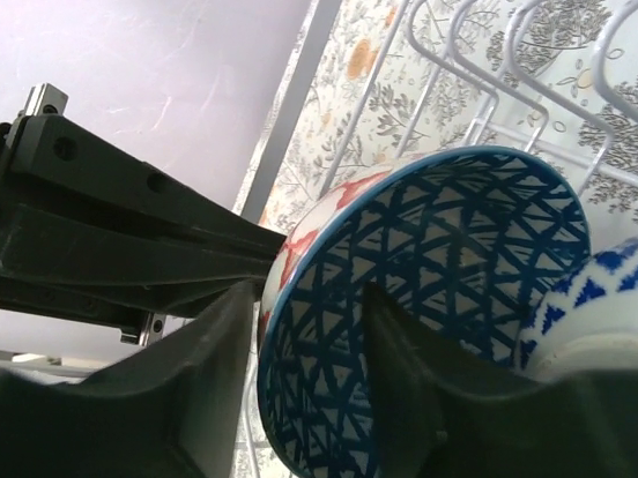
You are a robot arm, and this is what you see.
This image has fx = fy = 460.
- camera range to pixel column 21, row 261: 13.4 centimetres
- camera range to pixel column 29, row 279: 13.8 centimetres
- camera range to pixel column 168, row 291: 19.0 centimetres
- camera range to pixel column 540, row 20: 23.3 centimetres
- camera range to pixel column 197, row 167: 74.6 centimetres
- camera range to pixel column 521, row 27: 24.3 centimetres
